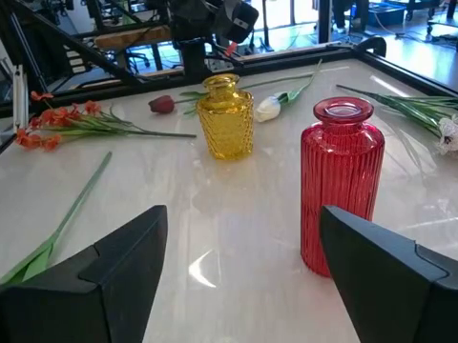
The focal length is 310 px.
[INFO] the red vase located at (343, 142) offset above or below gripper aim (wrist camera): 0.5 cm up.
[INFO] the red vase sideways correction: 6.3 cm right.
[INFO] the red vase forward separation from the fingertips along the gripper's pointing direction: 8.6 cm.
